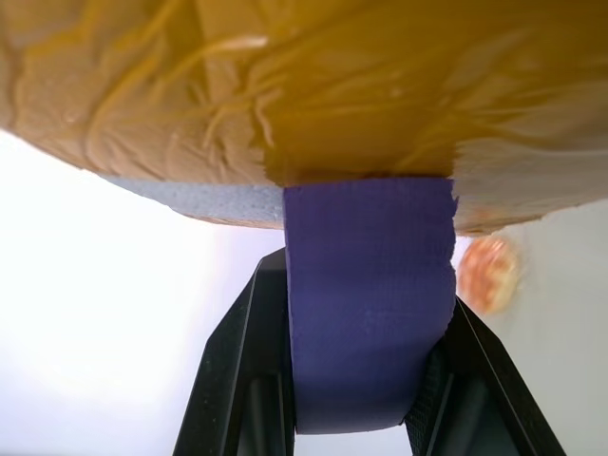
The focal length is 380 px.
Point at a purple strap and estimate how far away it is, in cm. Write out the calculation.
Position in the image: (370, 303)
Edges: (289, 309), (454, 301)
Span in the image = sqrt((454 - 289)**2 + (309 - 301)**2) = 165 px
Actual span ~ 2.7 cm
Distance from the camera = focal length * actual span / span in the image = 380 * 2.7 / 165 = 6.2 cm
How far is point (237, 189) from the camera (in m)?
0.07
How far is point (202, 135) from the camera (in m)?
0.06
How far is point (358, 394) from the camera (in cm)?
6.6
